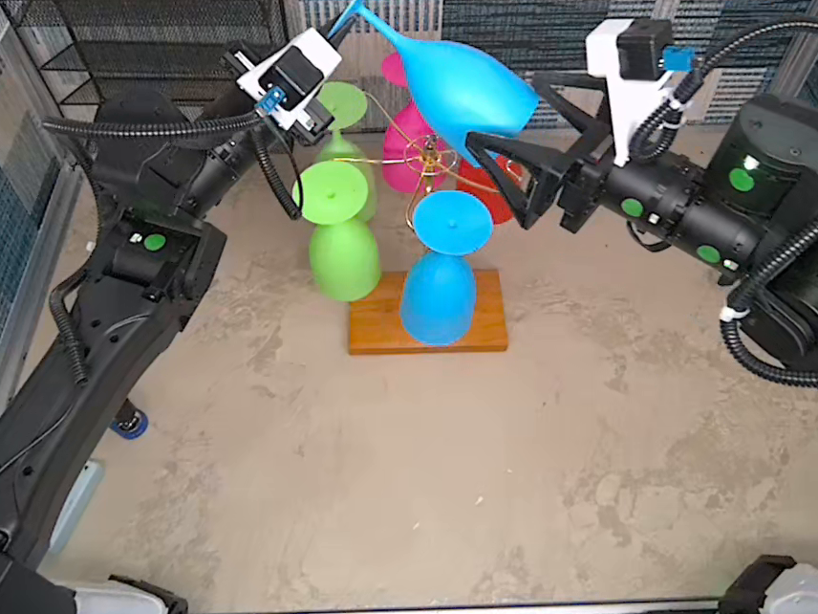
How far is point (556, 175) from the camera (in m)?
0.474
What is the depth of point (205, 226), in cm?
53.9
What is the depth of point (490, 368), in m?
0.960
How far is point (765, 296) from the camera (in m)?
0.444
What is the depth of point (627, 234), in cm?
54.6
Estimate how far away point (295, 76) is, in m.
0.552
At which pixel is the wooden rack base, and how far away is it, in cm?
(372, 332), 96.9 cm
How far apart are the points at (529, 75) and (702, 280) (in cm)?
41.3
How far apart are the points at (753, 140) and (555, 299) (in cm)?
63.9
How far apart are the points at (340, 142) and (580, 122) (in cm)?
32.1
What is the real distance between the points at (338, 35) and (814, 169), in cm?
34.8
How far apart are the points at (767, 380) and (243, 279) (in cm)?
75.8
